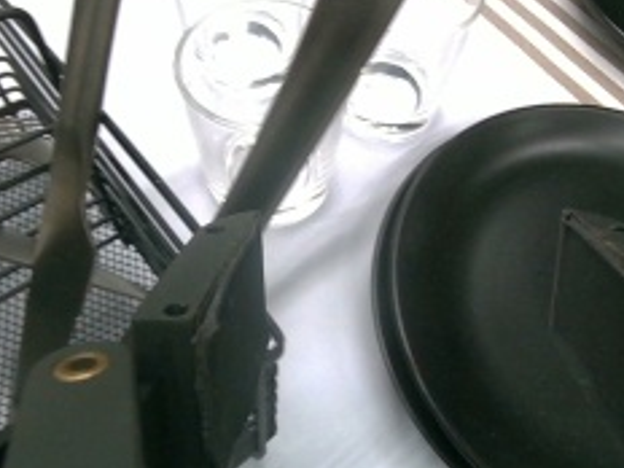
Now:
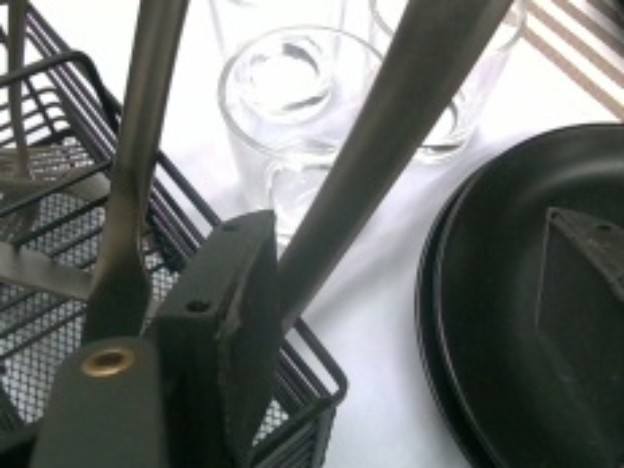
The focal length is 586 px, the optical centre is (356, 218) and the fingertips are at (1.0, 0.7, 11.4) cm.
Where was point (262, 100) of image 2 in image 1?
[225, 79]
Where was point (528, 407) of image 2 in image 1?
[481, 379]
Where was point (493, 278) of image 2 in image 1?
[449, 255]
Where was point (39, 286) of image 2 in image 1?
out of view
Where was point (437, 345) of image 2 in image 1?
[392, 319]
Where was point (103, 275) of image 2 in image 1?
[48, 240]
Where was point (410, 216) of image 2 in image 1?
[371, 194]
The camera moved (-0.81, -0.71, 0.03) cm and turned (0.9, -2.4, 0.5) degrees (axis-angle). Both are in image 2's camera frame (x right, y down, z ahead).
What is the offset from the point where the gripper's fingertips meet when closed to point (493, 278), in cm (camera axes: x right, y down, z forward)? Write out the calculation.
In image 1: (449, 255)
Lens distortion: small
With the camera's turn undone = (449, 255) rotated by (-0.9, 2.4, -0.5) degrees = (475, 264)
Disparity in x = 475 - 493 = -18 px
Pixels from centre = 475 - 356 = 119 px
Depth = (focal length * move right - pixels from centre * move ahead) / disparity = (586 * (-0.81) - 119 * 0.03) / (-18) = (-474.66 - 3.57) / (-18) = -478.23 / (-18) = 26.6 cm
Right of the camera = (x - centre x) * depth / focal length = (493 - 356) * 26.6 / 586 = 6.2 cm
Down from the camera = (y - centre y) * depth / focal length = (278 - 218) * 26.6 / 586 = 2.7 cm
From the fingertips = (right, down, depth) - fingertips = (6.2, 2.7, 26.6) - (1.0, 0.7, 11.4) = (5.2, 2.0, 15.2) cm
If I closed now, would that point be between the fingertips? no
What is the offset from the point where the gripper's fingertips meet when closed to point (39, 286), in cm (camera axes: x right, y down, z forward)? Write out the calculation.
In image 1: out of view, so can't triangulate
Depth: about 17.2 cm
Right of the camera = (x - centre x) * depth / focal length = (39 - 356) * 17.2 / 586 = -9.3 cm
Down from the camera = (y - centre y) * depth / focal length = (286 - 218) * 17.2 / 586 = 2.0 cm
From the fingertips = (right, down, depth) - fingertips = (-9.3, 2.0, 17.2) - (1.0, 0.7, 11.4) = (-10.3, 1.3, 5.8) cm
If I closed now, would that point be between the fingertips? no
